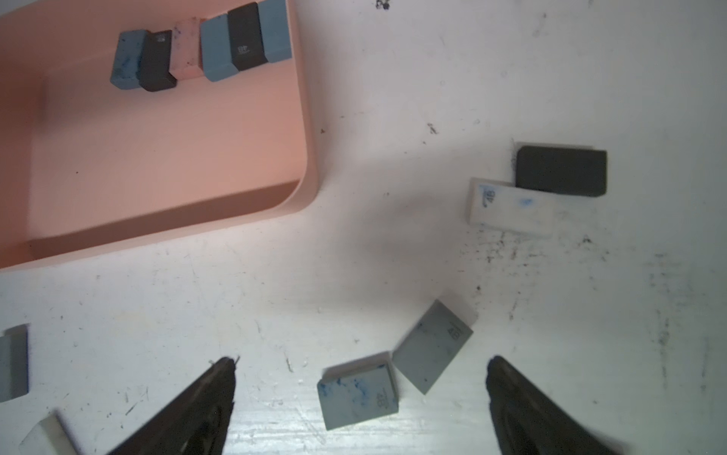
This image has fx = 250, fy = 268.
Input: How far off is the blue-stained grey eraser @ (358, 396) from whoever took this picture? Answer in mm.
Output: 150 mm.
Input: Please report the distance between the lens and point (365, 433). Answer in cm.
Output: 15.5 cm.
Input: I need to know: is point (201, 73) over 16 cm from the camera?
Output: Yes.
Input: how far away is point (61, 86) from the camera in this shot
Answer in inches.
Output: 9.0 in.
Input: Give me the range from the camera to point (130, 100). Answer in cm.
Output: 21.5 cm.
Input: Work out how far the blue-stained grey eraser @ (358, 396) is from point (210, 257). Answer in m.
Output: 0.135 m.
